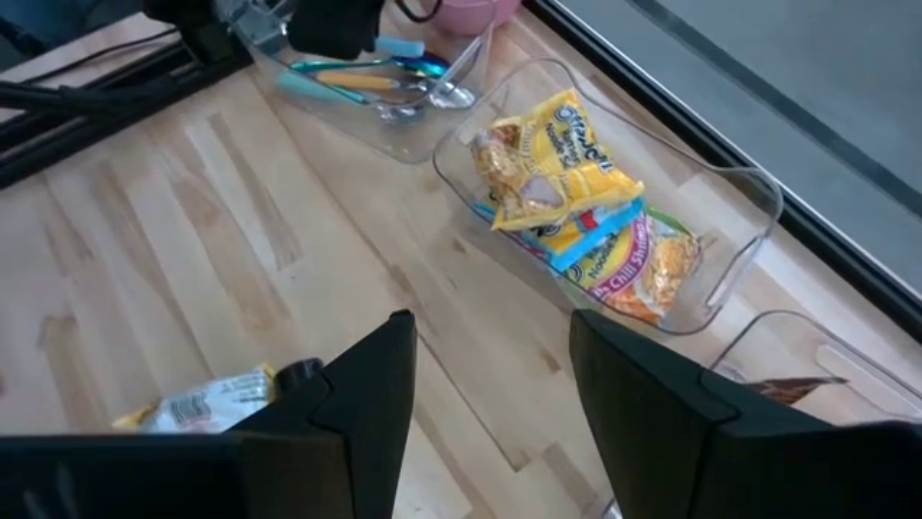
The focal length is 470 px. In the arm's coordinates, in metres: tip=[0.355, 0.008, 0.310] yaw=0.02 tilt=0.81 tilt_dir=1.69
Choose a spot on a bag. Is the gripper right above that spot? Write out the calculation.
Bag: pixel (202, 404)
Where the gripper would land: (508, 443)
Offset right in the image ~ -0.244 m
Offset up in the image ~ 0.026 m
Image right, in the arm's axes = (cos(yaw), sin(yaw)) = (cos(0.02), sin(0.02)) = (1.000, 0.020)
Image up, in the arm's axes = (-sin(yaw), cos(yaw)) = (-0.020, 1.000)
Move = offset right * image right + offset up * image up = -0.244 * (1.000, 0.020) + 0.026 * (-0.020, 1.000) = (-0.245, 0.021) m
Target = tip + move = (0.355, 0.008) + (-0.245, 0.021) = (0.110, 0.029) m
Distance to move = sqrt((-0.245)**2 + 0.021**2) = 0.246 m
Lined up (within 0.02 m)? 0.246 >= 0.02, so no
